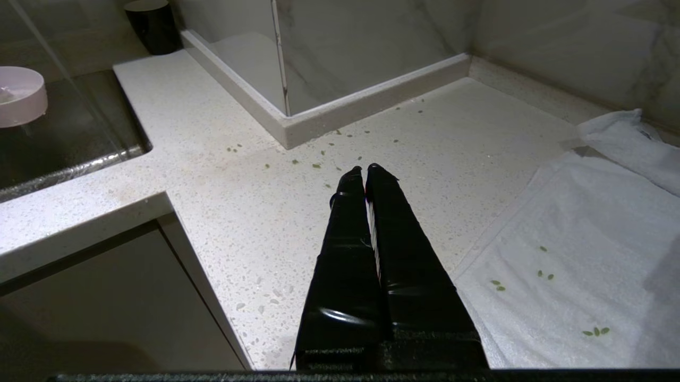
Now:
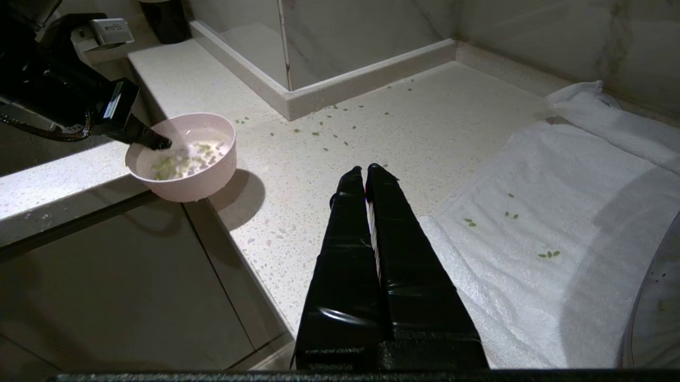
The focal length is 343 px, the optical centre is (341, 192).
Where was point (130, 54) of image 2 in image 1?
[116, 66]
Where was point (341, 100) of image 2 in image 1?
[345, 123]
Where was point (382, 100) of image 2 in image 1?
[391, 124]
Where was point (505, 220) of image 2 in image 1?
[539, 283]
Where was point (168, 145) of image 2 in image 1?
moved
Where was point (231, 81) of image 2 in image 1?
[223, 100]
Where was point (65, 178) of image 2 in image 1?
[29, 219]
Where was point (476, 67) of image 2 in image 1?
[493, 85]
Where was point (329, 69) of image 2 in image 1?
[331, 91]
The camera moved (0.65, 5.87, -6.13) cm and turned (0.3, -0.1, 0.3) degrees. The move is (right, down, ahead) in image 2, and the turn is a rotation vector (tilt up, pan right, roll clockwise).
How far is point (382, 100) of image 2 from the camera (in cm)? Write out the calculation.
In image 1: (391, 124)
Lens distortion: small
Corrected for the turn = (391, 124) rotated by (-0.3, 0.1, -0.3) degrees = (391, 126)
Shift in y = 126 − 100 = 26 px
Pixels from centre = 126 − 192 = -66 px
Depth = (focal length × move down − pixels from centre × move ahead) ÷ shift = (343 × 5.87 − (-66) × (-6.13)) ÷ 26 = (2013.41 − 404.58) ÷ 26 = 1608.83 ÷ 26 = 61.9 cm
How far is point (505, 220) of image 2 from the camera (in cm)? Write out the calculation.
In image 1: (539, 283)
Lens distortion: small
Corrected for the turn = (539, 283) rotated by (-0.3, 0.1, -0.3) degrees = (541, 284)
Shift in y = 284 − 220 = 64 px
Pixels from centre = 284 − 192 = 92 px
Depth = (focal length × move down − pixels from centre × move ahead) ÷ shift = (343 × 5.87 − 92 × (-6.13)) ÷ 64 = (2013.41 − (-563.96)) ÷ 64 = 2577.37 ÷ 64 = 40.3 cm
